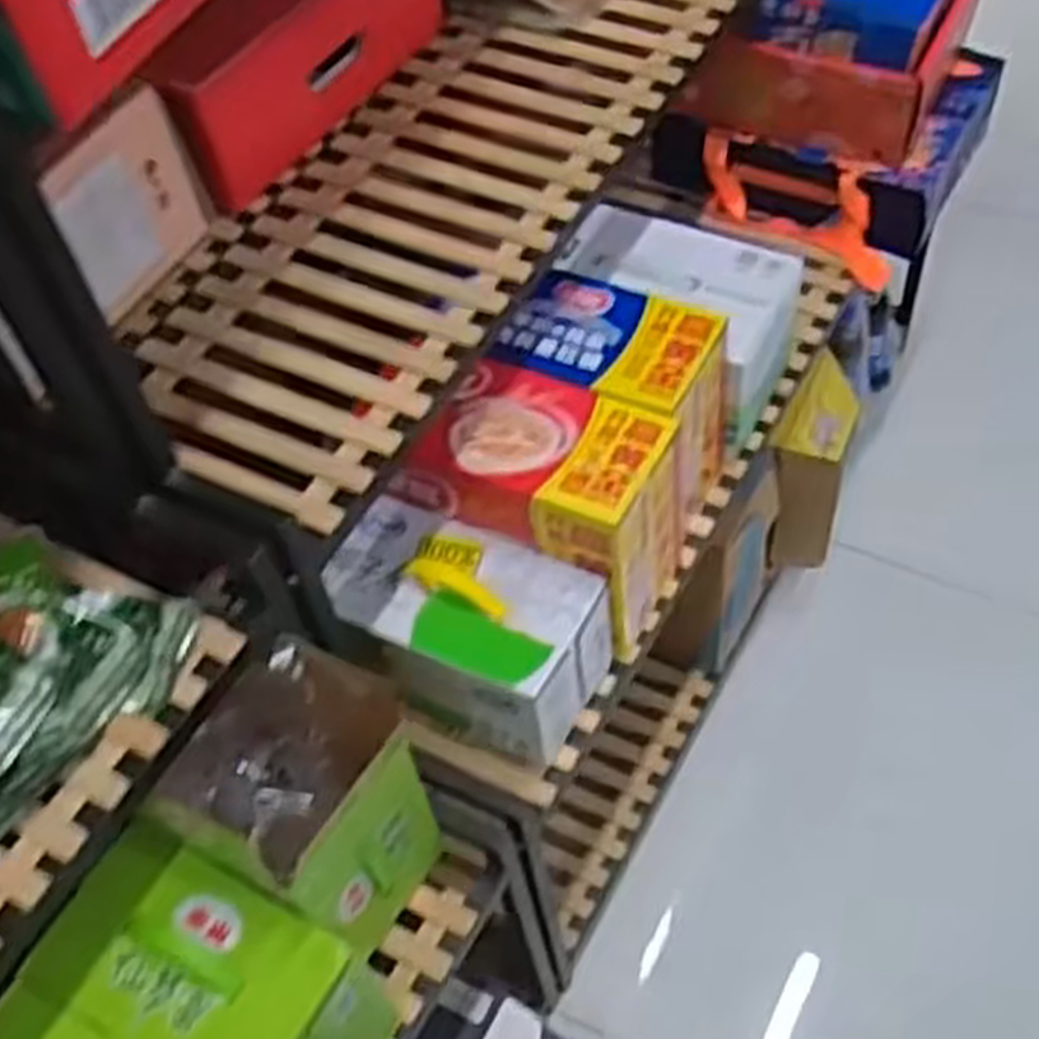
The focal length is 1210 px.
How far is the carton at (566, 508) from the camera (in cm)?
112.4
